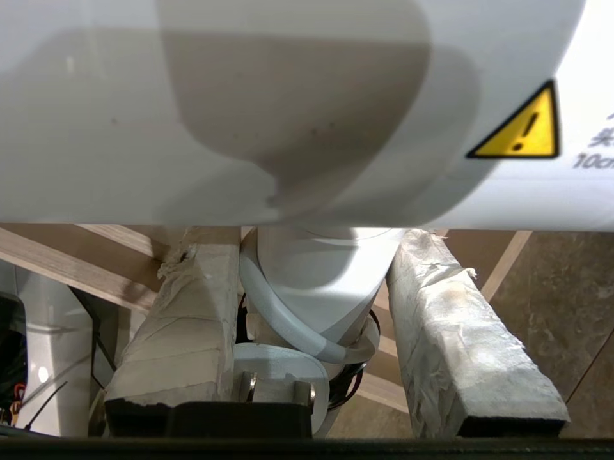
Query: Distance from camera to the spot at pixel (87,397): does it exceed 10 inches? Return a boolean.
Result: true
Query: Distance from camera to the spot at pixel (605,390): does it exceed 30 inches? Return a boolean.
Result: false
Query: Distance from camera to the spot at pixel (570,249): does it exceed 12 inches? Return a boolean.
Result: true
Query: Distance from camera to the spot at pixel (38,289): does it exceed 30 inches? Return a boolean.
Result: false
